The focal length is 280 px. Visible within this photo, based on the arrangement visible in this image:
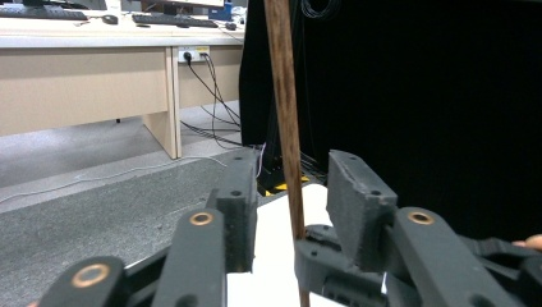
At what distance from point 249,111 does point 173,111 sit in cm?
43.4

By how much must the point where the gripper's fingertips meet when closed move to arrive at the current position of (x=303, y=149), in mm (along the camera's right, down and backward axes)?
(183, -36, -1488)

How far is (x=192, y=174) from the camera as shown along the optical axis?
161.0cm

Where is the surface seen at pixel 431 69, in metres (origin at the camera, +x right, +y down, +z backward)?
(0.564, -0.295, -0.962)

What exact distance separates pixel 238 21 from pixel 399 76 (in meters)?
1.11

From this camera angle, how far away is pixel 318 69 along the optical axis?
1.32 meters

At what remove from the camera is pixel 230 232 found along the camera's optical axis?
0.08 m

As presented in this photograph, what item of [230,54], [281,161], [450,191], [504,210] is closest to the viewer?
[504,210]

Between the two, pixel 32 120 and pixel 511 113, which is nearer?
pixel 511 113

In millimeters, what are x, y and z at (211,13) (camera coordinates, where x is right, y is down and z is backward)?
(-391, -938, -1839)

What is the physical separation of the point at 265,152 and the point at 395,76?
84.3 cm

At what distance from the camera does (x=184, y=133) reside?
1995mm

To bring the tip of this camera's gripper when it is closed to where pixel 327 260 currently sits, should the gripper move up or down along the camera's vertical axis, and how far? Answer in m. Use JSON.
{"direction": "down", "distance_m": 0.038}

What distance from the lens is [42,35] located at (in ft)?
3.38

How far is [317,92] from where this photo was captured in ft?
4.50

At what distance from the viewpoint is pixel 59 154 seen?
63.98 inches

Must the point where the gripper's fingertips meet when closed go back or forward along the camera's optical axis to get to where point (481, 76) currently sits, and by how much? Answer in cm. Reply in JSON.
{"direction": "forward", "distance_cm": 75.0}

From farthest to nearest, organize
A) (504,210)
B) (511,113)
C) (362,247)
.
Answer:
(504,210), (511,113), (362,247)

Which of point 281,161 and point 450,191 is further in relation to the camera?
point 281,161

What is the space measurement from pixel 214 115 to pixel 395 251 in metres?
2.28

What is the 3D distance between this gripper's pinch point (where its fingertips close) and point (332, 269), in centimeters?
4.4

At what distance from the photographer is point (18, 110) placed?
112.1cm

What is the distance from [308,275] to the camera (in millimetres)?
124

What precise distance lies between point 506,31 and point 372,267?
1038mm

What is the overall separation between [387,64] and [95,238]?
138.8cm

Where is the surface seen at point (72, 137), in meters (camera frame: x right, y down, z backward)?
(-1.290, -0.108, -1.791)
